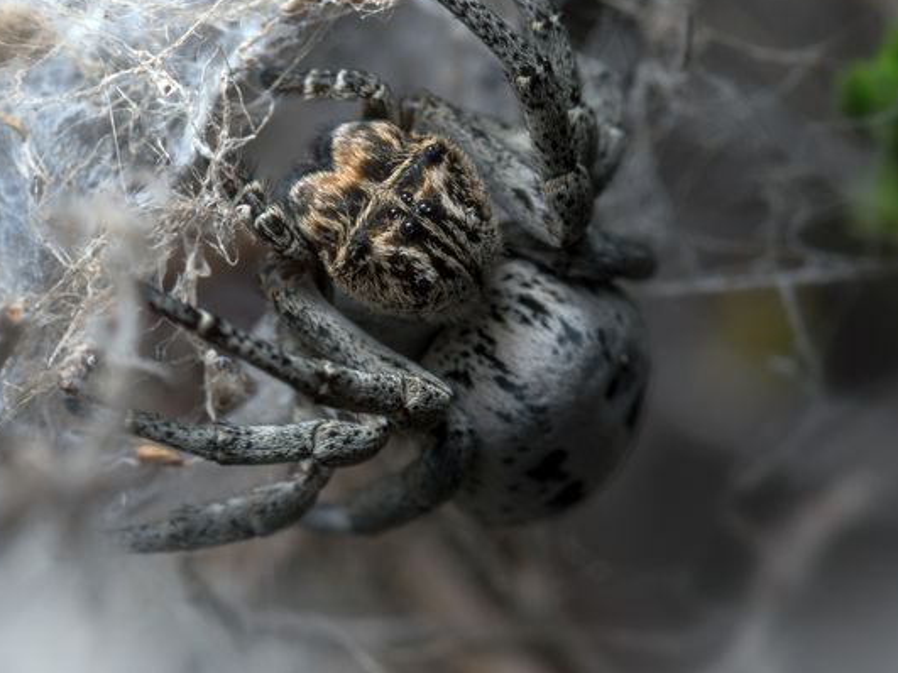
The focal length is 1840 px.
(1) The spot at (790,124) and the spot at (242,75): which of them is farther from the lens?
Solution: The spot at (790,124)
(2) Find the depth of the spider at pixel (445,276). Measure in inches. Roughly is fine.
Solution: 3 in
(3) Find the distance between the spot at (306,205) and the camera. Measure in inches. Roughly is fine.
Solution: 3 in
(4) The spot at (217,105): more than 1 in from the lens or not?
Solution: Yes
